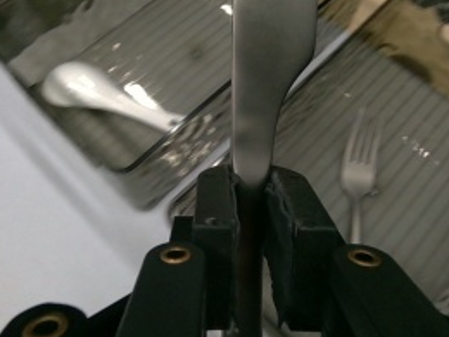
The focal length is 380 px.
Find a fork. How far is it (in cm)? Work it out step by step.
Pixel: (361, 146)
Edge pixels: (341, 173), (375, 178)
Size in pixels = sqrt((375 - 341)^2 + (178 - 173)^2) = 34 px
True size: about 2.5 cm
Depth = focal length * true size / size in pixels = 380 * 2.5 / 34 = 27.9 cm
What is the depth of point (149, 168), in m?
0.280
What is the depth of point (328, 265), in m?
0.073
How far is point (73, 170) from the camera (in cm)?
28.1
